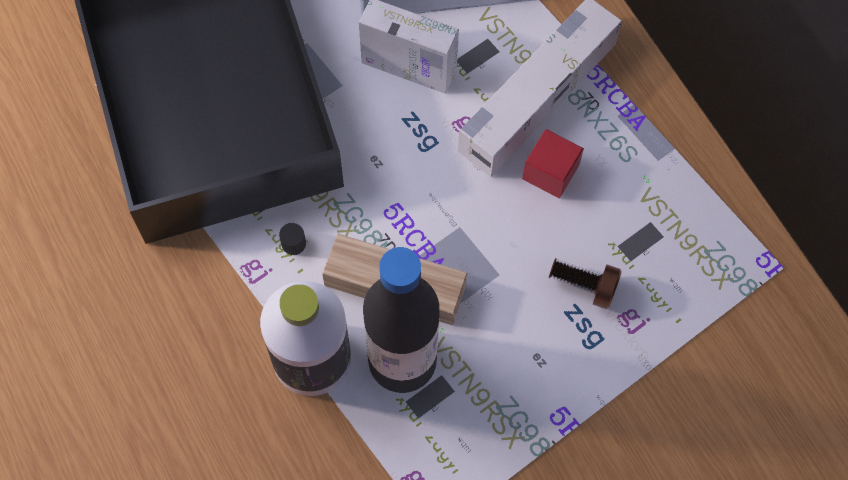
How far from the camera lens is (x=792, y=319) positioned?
1194 millimetres

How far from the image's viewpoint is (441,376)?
3.839 ft

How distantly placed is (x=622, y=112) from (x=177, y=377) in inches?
18.86

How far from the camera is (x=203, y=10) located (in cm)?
130.2

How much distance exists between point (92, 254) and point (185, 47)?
0.22 m

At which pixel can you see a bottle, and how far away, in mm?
(306, 337), 1055 mm

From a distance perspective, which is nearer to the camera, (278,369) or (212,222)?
(278,369)

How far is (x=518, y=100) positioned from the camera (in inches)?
48.08

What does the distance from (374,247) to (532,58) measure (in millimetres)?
233

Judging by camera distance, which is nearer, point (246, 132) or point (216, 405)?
point (216, 405)

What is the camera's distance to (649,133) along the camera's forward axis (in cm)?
126.0

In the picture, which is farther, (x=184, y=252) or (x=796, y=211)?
(x=796, y=211)

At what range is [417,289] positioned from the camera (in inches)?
38.71

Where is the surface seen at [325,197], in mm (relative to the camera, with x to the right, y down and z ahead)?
(-90, -39, 1233)

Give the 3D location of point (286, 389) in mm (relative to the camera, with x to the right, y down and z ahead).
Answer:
(-120, 130, 1167)

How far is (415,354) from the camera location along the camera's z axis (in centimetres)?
106.6

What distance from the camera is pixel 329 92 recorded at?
1.27 metres

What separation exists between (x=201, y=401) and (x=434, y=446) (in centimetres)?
20.6
